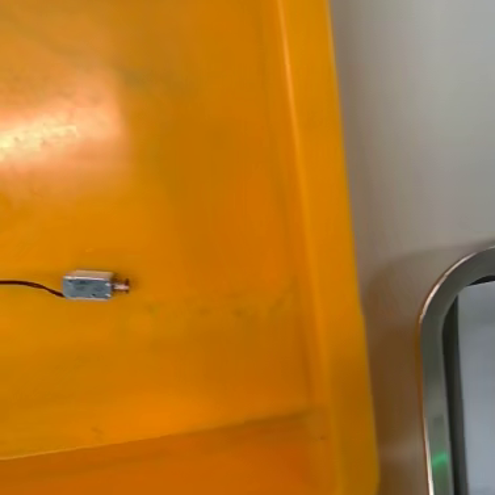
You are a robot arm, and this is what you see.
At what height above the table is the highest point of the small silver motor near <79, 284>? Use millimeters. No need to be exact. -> 16
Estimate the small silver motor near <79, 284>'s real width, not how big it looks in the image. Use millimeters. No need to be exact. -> 13
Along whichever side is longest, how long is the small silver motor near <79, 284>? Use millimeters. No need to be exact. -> 28
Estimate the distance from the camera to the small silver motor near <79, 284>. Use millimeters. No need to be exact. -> 224
